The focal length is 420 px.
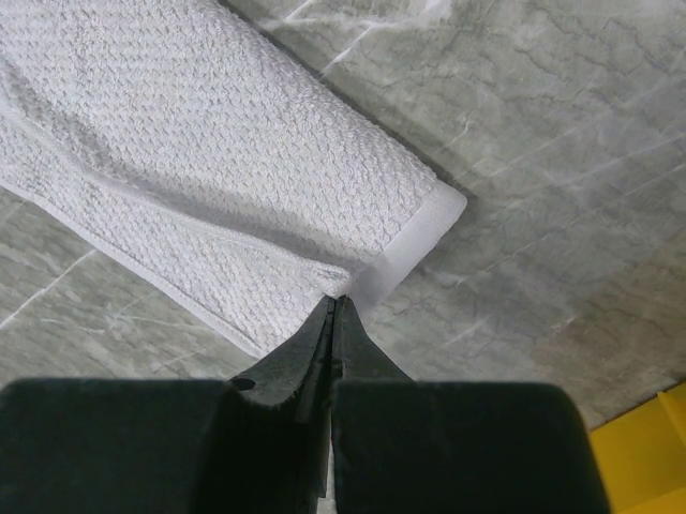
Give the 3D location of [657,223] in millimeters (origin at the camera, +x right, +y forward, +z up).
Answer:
(109, 149, 11)

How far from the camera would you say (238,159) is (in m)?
0.171

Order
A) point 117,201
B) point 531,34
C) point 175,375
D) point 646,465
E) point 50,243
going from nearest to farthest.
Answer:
1. point 531,34
2. point 646,465
3. point 117,201
4. point 50,243
5. point 175,375

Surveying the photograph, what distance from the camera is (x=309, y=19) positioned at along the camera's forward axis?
0.471ft

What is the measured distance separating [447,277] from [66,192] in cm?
18.0

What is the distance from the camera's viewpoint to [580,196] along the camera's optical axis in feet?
0.494

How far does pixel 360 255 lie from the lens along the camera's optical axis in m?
0.173

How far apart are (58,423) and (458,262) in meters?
0.157

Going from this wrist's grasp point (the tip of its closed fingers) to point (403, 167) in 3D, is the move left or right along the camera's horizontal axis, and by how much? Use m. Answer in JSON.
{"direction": "right", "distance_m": 0.025}

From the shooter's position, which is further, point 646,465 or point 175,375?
point 175,375

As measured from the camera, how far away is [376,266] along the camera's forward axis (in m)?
0.173

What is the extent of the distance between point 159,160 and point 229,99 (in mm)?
45

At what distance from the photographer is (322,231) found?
17.4 centimetres

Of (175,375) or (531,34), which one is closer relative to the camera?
(531,34)

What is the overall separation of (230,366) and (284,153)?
13.2 centimetres

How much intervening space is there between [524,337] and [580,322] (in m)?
0.023

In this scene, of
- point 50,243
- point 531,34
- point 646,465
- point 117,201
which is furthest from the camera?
point 50,243

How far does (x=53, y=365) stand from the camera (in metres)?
0.277

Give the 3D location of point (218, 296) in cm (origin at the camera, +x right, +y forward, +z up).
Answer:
(-6.4, 20.3, -2.0)

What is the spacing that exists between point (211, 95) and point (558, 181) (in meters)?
0.133

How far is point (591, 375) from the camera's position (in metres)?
0.185

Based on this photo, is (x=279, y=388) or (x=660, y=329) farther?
(x=660, y=329)

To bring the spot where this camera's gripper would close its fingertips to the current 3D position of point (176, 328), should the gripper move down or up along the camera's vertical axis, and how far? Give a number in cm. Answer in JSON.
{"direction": "down", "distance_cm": 2.2}

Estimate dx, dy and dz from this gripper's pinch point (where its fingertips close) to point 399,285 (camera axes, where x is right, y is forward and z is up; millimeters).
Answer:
(26, 37, 5)

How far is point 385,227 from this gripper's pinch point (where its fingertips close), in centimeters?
3.8

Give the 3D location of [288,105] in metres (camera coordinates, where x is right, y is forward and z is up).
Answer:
(-0.023, 0.155, 0.055)

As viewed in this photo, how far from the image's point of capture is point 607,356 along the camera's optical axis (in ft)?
0.587
